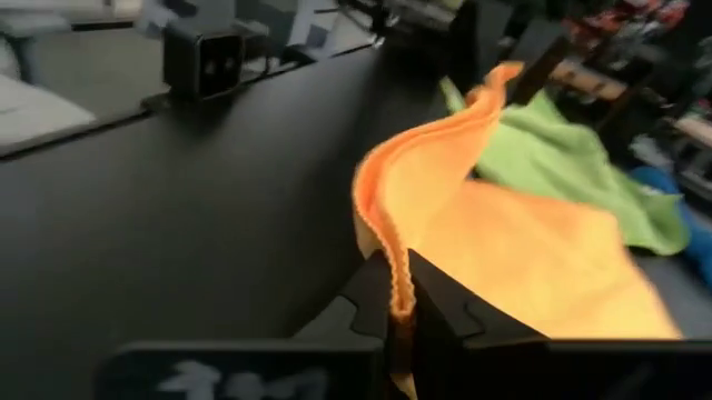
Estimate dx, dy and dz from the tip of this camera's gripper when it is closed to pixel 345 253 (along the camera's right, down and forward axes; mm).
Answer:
(-17, 10, 91)

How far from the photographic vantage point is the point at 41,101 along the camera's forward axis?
534 mm

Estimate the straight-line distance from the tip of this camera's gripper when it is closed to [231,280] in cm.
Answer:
8.8

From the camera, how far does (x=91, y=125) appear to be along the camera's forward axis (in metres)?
0.20

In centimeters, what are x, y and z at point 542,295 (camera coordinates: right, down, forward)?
(11.5, 5.8, 22.4)

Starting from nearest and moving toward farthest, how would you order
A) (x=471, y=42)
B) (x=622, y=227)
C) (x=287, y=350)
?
(x=287, y=350)
(x=471, y=42)
(x=622, y=227)

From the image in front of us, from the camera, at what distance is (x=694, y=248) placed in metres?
0.36

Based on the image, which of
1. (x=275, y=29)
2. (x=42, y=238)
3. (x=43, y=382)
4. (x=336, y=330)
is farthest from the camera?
(x=275, y=29)

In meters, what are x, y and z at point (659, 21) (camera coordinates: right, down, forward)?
(0.381, -0.228, 0.453)

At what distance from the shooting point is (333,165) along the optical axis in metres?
0.26

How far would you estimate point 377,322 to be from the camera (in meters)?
0.06

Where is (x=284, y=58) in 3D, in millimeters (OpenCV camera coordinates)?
(-74, -144, 362)

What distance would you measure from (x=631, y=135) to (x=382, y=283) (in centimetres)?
60.7

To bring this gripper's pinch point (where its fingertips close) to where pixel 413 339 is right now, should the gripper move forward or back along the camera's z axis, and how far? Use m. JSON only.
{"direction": "back", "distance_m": 0.025}

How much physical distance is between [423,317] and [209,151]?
184 mm

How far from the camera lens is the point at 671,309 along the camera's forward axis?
0.29 metres

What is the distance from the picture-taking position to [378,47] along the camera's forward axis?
19.28 inches

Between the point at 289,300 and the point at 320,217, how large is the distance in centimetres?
6.1

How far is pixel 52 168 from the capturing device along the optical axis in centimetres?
17.0

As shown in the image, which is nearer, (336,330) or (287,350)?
(287,350)

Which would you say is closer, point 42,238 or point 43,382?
point 43,382

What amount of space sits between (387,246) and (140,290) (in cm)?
10.7

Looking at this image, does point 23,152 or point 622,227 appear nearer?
point 23,152

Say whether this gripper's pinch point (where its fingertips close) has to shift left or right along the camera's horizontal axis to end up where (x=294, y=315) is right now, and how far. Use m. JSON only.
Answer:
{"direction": "left", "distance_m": 0.039}

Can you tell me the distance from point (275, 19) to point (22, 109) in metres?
0.74

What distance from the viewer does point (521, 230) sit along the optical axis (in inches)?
10.44

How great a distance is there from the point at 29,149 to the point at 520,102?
0.29 meters
